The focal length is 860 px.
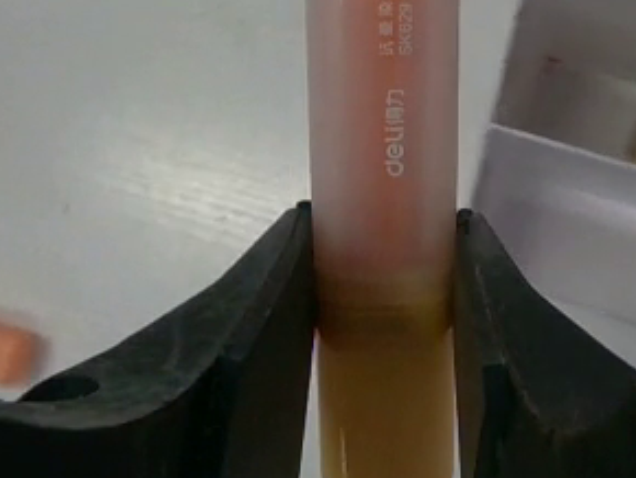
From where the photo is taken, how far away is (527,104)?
33.5 centimetres

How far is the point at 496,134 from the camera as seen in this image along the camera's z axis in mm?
269

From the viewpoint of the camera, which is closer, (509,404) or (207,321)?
(509,404)

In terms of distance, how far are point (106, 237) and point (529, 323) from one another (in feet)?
1.086

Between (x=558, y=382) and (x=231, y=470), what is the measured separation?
0.099ft

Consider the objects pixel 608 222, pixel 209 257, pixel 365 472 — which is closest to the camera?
pixel 365 472

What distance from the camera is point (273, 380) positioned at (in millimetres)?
102

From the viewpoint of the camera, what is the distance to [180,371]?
0.084 metres

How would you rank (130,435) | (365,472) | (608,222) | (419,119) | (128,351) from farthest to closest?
(608,222), (365,472), (419,119), (128,351), (130,435)

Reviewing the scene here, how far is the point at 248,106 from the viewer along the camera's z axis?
389 millimetres

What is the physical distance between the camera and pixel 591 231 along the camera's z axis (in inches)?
13.33

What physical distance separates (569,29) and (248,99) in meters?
0.152

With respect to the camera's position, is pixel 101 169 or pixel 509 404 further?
pixel 101 169

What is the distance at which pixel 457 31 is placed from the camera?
0.131 meters

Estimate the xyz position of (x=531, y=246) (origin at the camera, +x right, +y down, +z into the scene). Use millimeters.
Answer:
(86, 3, 345)

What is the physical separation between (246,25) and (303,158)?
6.9 cm

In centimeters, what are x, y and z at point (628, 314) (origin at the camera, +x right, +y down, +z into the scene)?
(12.2, 3.0, 33.4)

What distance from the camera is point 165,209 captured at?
396 millimetres

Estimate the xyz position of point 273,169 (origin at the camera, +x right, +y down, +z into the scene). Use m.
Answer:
(-0.019, -0.031, 0.383)

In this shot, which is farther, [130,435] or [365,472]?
[365,472]

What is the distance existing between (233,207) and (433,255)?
257mm

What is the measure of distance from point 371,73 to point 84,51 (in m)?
0.319

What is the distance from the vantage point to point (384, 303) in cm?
13.9
